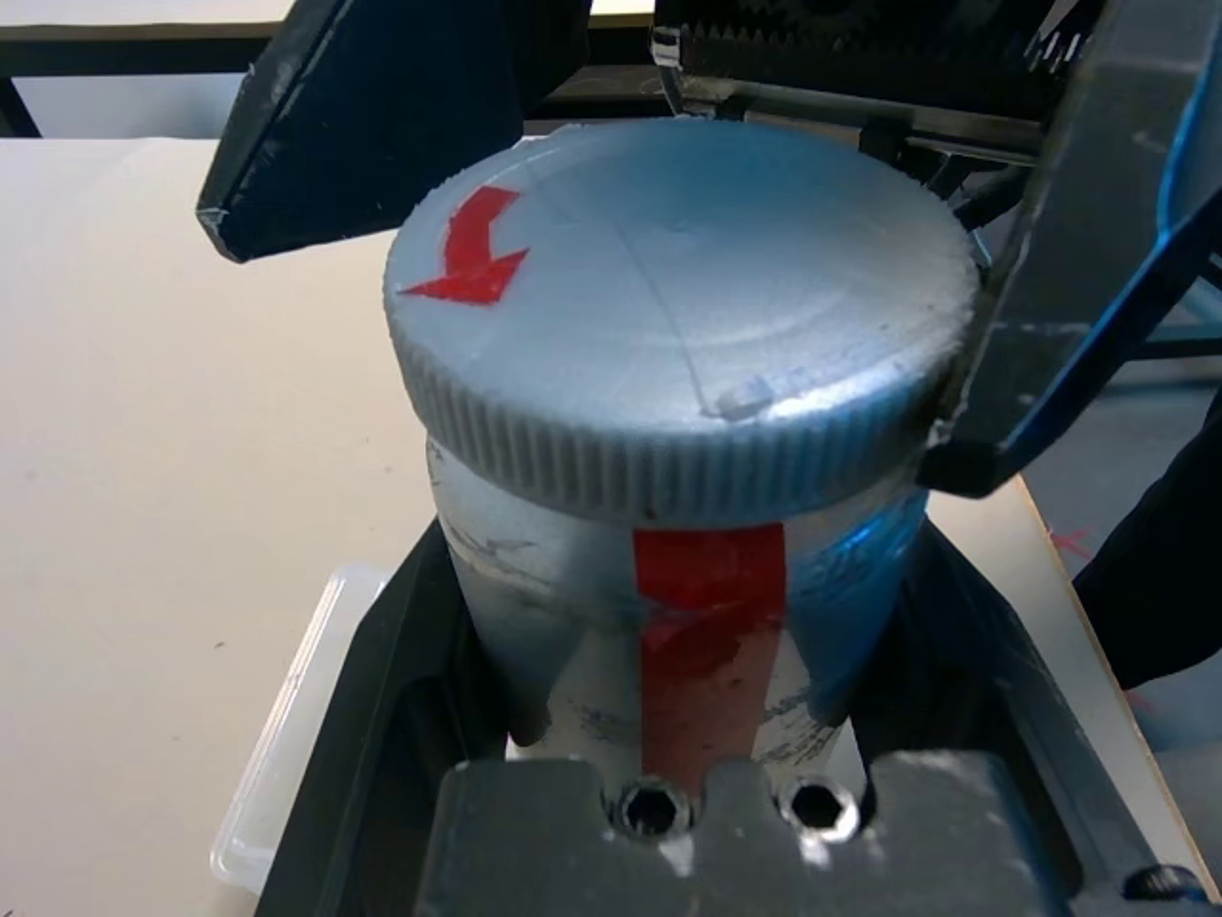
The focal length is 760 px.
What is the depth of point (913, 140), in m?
0.121
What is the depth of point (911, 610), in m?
0.093
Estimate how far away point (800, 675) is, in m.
0.085
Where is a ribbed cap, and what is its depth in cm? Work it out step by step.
Location: (680, 323)
Edges: (385, 299), (954, 345)
Apparent size = sqrt((954 - 385)^2 + (345 - 299)^2) = 571 px
Physical size ≈ 5.2 cm
Depth = focal length * physical size / apparent size = 760 * 5.2 / 571 = 6.9 cm
